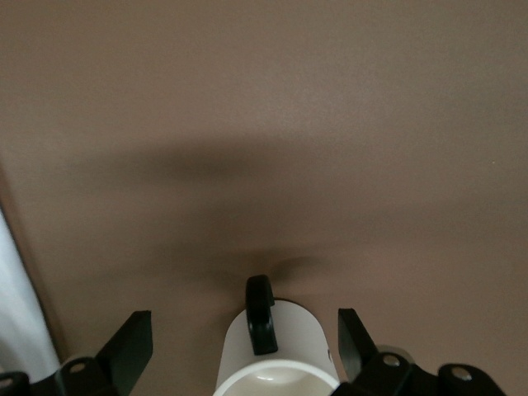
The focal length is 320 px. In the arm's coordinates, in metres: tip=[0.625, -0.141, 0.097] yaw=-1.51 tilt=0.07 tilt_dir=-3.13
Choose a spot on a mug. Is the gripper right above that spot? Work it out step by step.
Mug: at (275, 354)
Spot straight below the gripper: (252, 247)
Offset right in the image ~ 0.017 m
Offset up in the image ~ -0.048 m
Image right, in the arm's axes = (cos(yaw), sin(yaw)) = (cos(-1.51), sin(-1.51)) = (0.061, -0.998)
Image up, in the arm's axes = (-sin(yaw), cos(yaw)) = (0.998, 0.061)
Move = offset right * image right + offset up * image up = 0.017 * (0.061, -0.998) + (-0.048) * (0.998, 0.061) = (-0.047, -0.020) m
Target = tip + move = (0.625, -0.141) + (-0.047, -0.020) = (0.578, -0.161) m
Distance to move = sqrt((-0.047)**2 + (-0.020)**2) = 0.051 m
Lined up (within 0.02 m)? 0.051 >= 0.02, so no
